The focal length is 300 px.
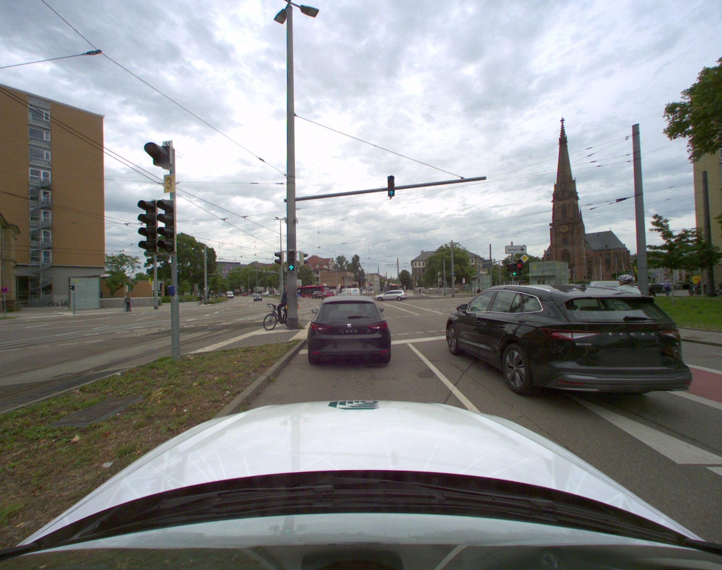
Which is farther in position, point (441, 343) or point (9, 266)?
point (9, 266)

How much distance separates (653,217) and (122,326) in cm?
3350

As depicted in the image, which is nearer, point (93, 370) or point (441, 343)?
point (93, 370)

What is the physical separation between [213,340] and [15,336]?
10.5 meters

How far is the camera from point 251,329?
1320 centimetres

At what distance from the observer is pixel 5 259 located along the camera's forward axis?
3633cm

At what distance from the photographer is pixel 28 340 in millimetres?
11524

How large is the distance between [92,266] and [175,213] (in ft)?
234

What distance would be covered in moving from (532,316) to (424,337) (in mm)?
5784

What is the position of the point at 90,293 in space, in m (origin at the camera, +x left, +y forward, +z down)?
(36.00, 39.09, 1.07)

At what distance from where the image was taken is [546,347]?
154 inches

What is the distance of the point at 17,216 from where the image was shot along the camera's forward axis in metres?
50.9

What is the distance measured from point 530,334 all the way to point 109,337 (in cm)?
1433

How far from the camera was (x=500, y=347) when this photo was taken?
5100 millimetres

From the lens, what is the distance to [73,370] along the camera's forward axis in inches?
253

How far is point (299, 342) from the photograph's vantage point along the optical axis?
8417 millimetres

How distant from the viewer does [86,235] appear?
189ft

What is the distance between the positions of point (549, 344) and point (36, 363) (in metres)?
10.8

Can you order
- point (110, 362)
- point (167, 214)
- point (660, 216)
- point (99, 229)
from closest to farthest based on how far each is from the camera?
point (167, 214), point (110, 362), point (660, 216), point (99, 229)

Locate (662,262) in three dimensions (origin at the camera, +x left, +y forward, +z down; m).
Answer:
(-19.26, 20.26, -1.42)

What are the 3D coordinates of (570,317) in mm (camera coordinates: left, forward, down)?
(-2553, 3829, 391)

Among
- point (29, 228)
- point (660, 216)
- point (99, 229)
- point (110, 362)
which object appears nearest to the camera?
point (110, 362)

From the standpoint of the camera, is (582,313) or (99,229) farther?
(99,229)
